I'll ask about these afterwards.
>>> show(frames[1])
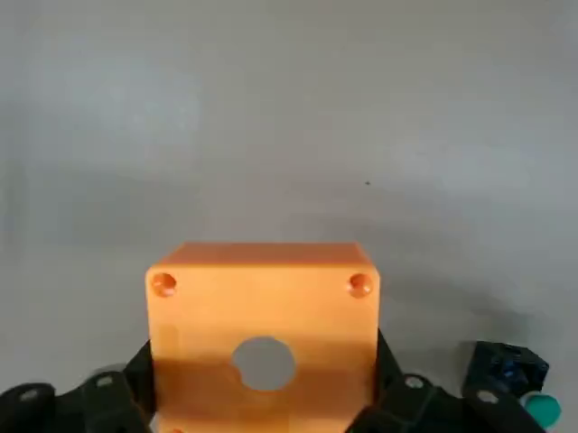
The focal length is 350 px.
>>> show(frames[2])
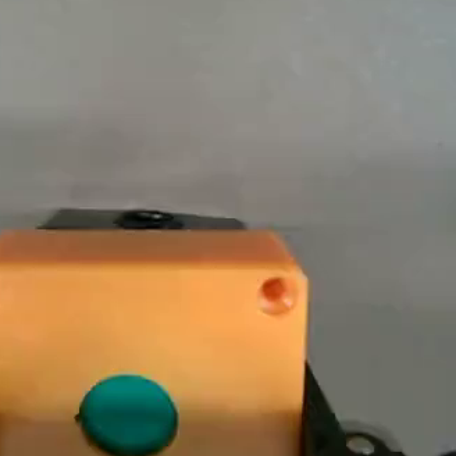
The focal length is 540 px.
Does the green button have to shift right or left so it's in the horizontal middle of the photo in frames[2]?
right
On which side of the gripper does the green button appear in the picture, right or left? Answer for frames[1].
right
